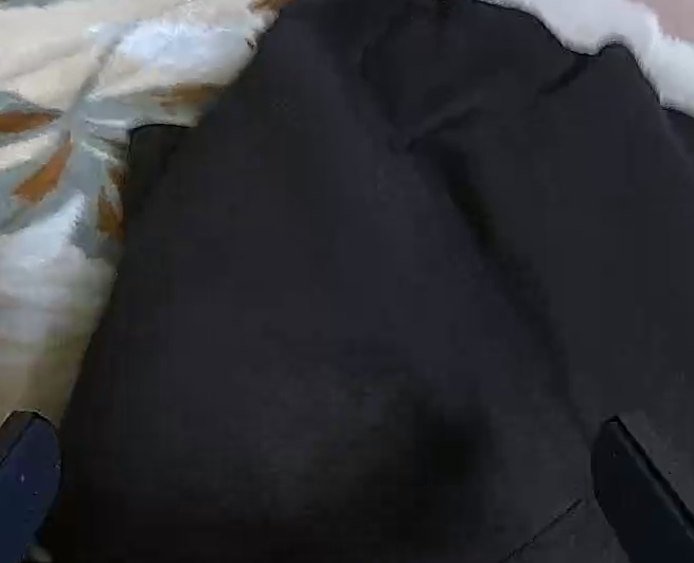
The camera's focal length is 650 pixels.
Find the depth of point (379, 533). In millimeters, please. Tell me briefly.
The depth of point (379, 533) is 146 millimeters.
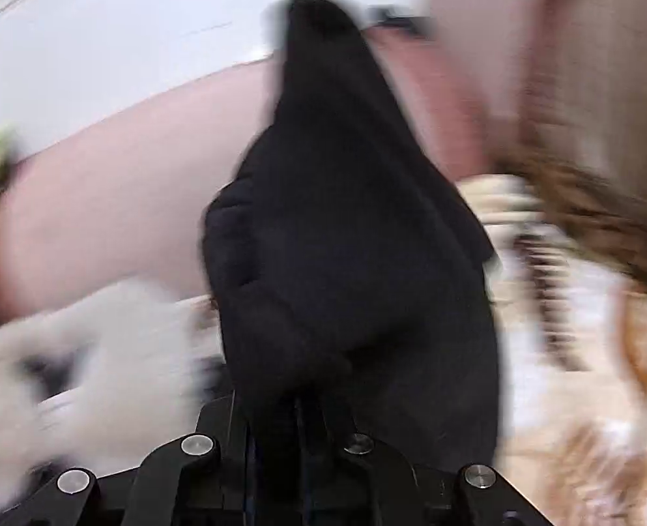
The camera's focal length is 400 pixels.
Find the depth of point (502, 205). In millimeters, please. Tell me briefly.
The depth of point (502, 205) is 495 millimeters.
